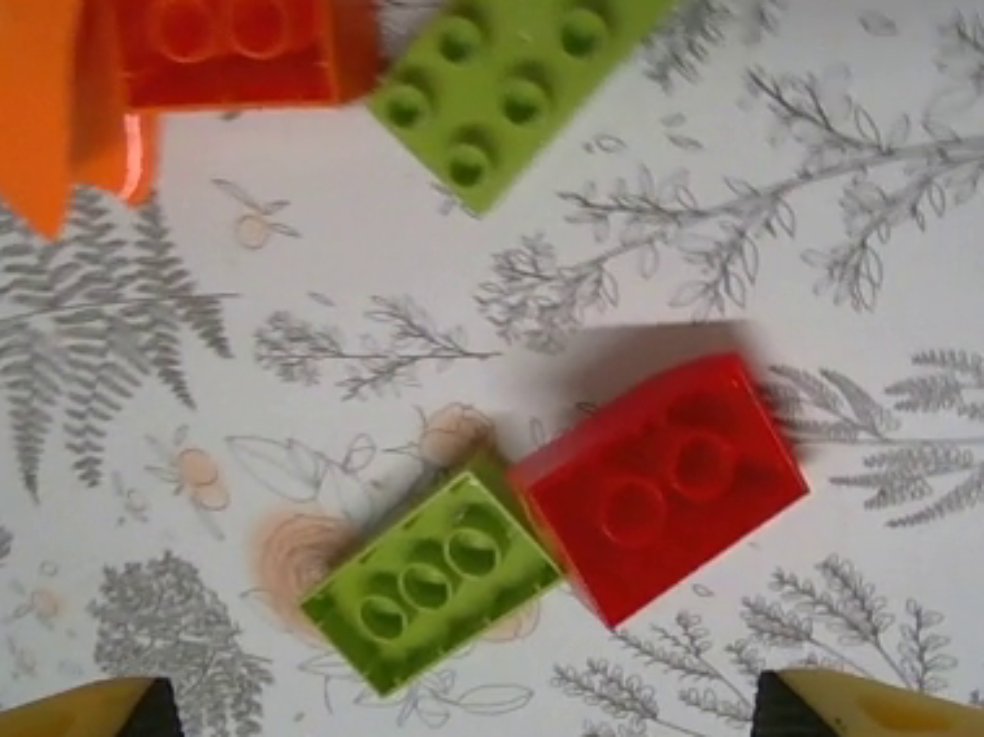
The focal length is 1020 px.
If the photo were rotated a quarter turn clockwise, would the red brick @ x=658, y=483 end up nearer the bottom or top?
1: top
2: bottom
Answer: 2
To slide the green brick @ x=429, y=582 toward the red brick @ x=658, y=483, which way do I push it, left or right, from the camera's view?
1: left
2: right
Answer: 2
